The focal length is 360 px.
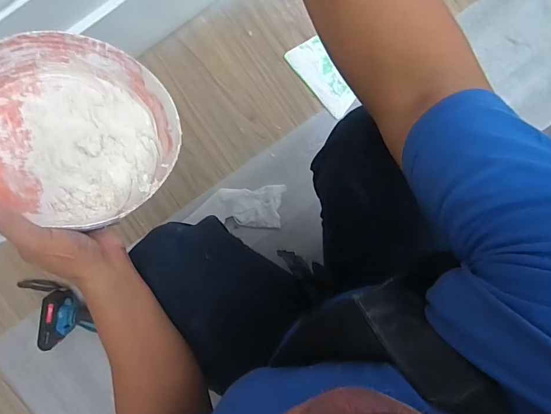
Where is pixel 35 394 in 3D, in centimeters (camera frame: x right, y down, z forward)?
(-49.9, 38.8, 72.0)

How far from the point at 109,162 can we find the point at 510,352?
1.308ft

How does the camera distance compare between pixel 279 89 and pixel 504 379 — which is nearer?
pixel 504 379

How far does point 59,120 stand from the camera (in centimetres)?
39.0

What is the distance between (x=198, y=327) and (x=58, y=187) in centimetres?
21.8

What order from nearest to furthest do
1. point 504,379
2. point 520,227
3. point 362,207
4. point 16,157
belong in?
point 504,379 → point 520,227 → point 16,157 → point 362,207

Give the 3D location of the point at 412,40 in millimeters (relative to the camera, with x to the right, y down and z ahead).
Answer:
(104, -127, 284)

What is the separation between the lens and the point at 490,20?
0.74 metres

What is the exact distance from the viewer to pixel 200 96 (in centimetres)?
72.0

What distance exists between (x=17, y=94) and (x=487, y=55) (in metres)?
0.81

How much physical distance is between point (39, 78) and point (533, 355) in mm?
487

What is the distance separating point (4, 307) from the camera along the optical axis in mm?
718

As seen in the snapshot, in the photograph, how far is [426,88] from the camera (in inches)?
11.71

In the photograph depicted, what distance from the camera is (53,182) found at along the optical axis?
37.0 centimetres

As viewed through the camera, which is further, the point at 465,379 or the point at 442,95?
the point at 442,95

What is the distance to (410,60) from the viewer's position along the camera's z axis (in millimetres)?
292

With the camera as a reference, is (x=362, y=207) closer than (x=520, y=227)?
No

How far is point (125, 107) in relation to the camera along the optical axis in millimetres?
423

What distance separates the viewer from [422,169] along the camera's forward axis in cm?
28.5

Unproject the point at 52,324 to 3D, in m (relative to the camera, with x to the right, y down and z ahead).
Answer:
(-0.426, 0.223, 0.665)

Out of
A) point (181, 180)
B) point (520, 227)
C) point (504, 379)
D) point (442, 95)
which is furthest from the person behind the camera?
point (181, 180)

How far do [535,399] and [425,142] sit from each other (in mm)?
174

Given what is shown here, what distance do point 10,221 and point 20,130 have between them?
126mm
